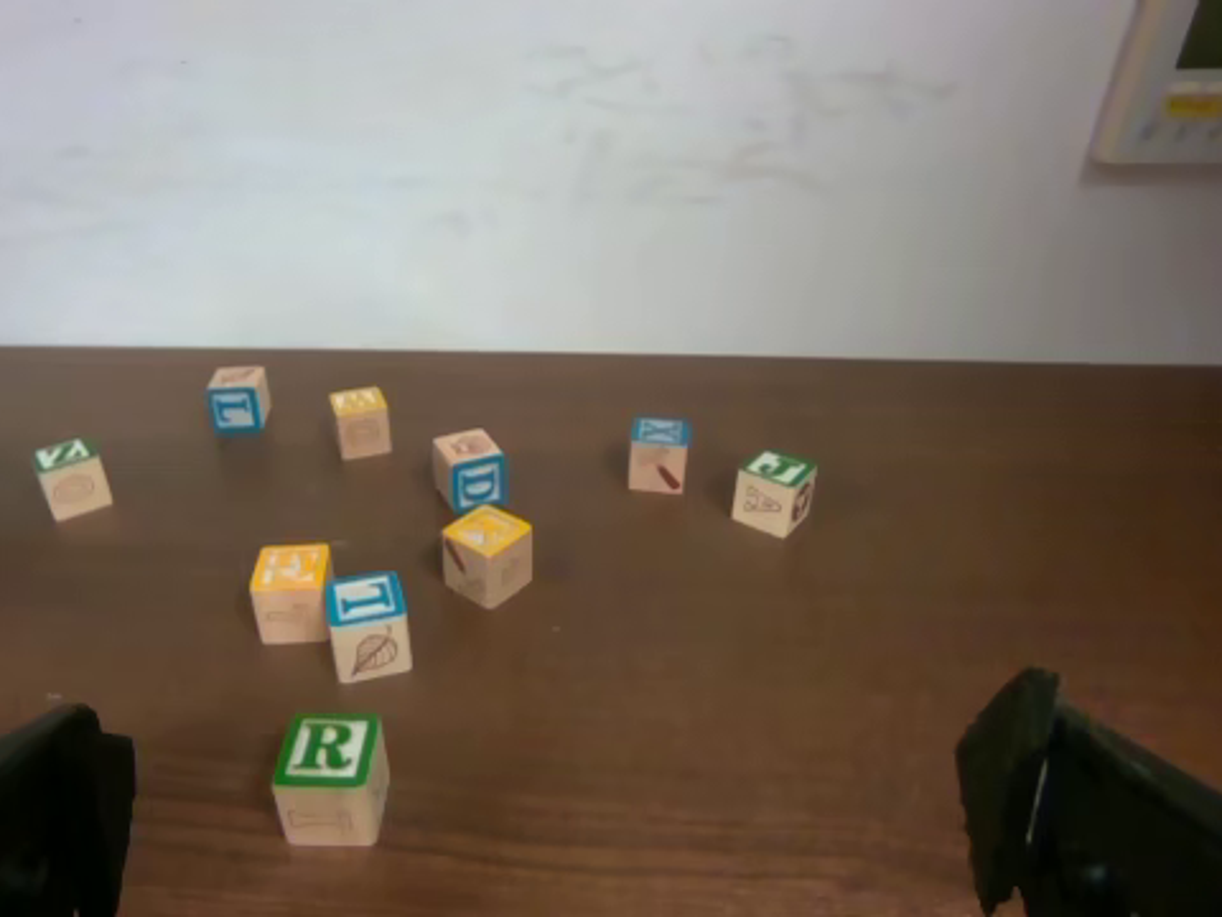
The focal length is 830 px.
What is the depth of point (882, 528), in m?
0.422
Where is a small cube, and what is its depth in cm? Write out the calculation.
Pixel: (777, 475)
Opposite edges: (765, 530), (784, 453)
Size in pixels = sqrt((784 - 765)^2 + (530 - 453)^2) = 79 px
True size: about 4.1 cm
Depth = focal length * true size / size in pixels = 830 * 4.1 / 79 = 43.1 cm
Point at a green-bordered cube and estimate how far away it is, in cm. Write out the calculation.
Pixel: (70, 467)
Opposite edges: (61, 444), (84, 512)
Size in pixels = sqrt((84 - 61)^2 + (512 - 444)^2) = 72 px
True size: about 3.8 cm
Depth = focal length * true size / size in pixels = 830 * 3.8 / 72 = 43.8 cm
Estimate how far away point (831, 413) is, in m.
0.534
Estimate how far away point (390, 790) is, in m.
0.288
